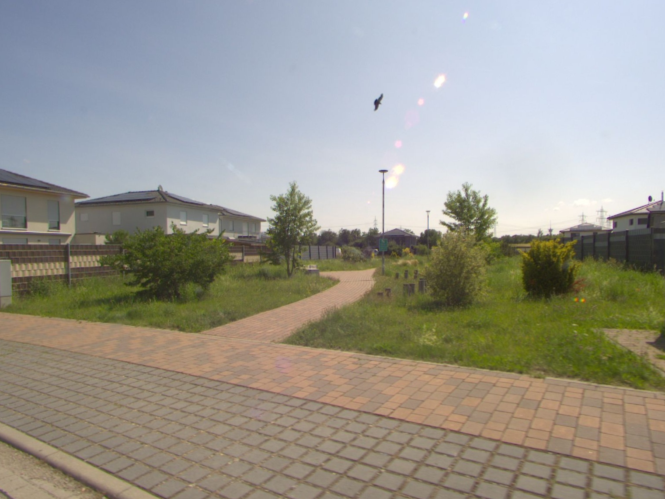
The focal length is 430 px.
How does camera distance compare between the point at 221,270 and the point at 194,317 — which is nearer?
the point at 194,317

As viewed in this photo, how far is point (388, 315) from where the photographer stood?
28.7 ft

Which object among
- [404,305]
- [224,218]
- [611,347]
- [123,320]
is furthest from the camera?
[224,218]

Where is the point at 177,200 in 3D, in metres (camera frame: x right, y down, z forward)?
(-14.74, -4.42, 41.05)

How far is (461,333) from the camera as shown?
6.66 meters

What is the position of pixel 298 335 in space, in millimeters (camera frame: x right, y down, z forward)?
(-552, 1345, 6969)

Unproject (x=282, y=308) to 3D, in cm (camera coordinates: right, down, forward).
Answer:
(-127, 143, 1085)

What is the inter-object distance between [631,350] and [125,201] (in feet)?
142

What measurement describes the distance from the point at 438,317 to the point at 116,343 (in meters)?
5.91

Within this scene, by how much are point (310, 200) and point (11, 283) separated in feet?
40.4

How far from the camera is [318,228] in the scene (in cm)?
2183

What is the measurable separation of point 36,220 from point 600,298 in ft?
112

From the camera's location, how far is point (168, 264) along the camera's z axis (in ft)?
39.8

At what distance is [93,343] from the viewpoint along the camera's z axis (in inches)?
281

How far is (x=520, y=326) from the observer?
702 centimetres

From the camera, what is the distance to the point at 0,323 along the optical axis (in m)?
9.34

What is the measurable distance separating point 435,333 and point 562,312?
2979mm

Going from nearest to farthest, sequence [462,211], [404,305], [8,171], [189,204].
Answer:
[404,305], [462,211], [8,171], [189,204]

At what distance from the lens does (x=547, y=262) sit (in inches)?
427

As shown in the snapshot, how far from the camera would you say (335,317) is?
8.53 metres

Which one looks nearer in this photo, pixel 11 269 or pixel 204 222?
pixel 11 269

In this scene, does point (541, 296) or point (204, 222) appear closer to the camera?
point (541, 296)

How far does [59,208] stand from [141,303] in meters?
25.6
